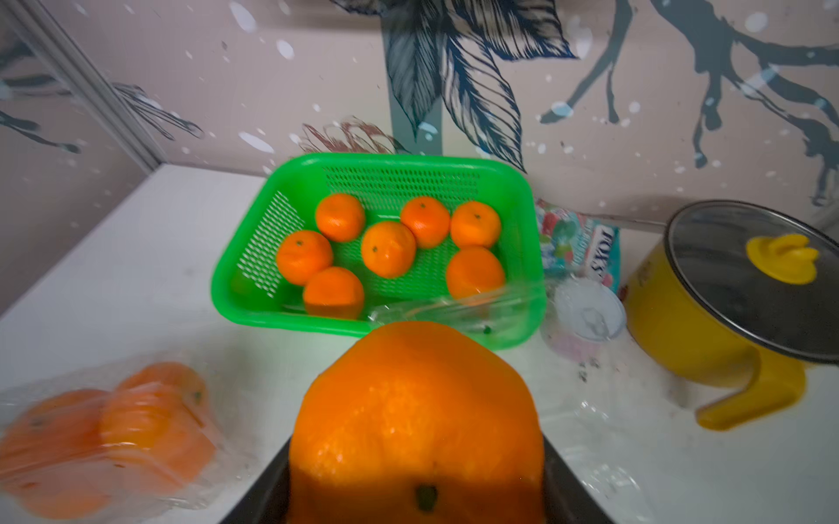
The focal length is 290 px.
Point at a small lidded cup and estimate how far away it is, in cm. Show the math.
Pixel: (587, 313)
Edges: (565, 356), (601, 284)
Size in pixels = √((601 − 565)² + (356 − 284)²) = 80 px
Physical size ≈ 9.0 cm
Distance = focal length × physical size / size in pixels = 290 × 9.0 / 80 = 32.6 cm
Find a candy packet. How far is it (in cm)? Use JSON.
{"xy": [585, 246], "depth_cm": 41.9}
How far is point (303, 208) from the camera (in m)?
0.480
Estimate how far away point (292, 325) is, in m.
0.302
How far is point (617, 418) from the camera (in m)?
0.327
